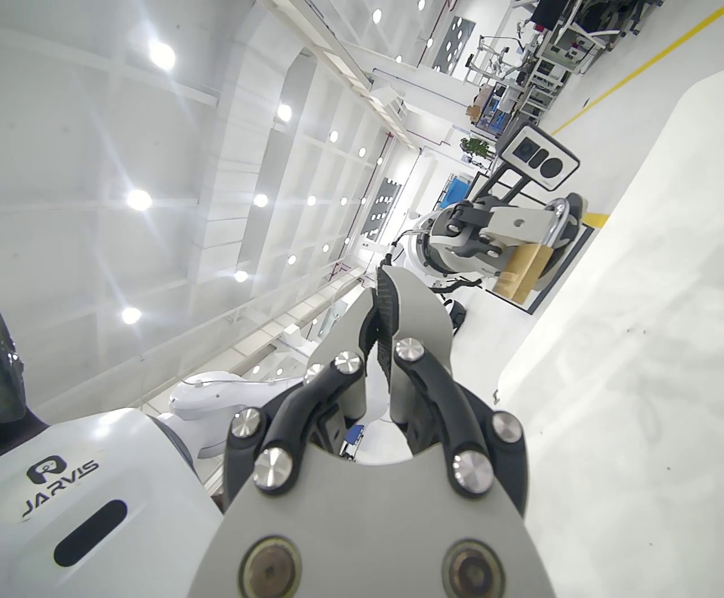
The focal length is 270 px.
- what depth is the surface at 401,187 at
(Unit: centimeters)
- Roughly 688 cm
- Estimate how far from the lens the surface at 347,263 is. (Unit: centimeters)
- Roughly 723 cm
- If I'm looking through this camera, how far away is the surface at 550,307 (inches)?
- Roughly 20 in
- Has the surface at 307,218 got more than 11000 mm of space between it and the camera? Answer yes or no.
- No
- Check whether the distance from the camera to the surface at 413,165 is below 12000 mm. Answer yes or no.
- Yes
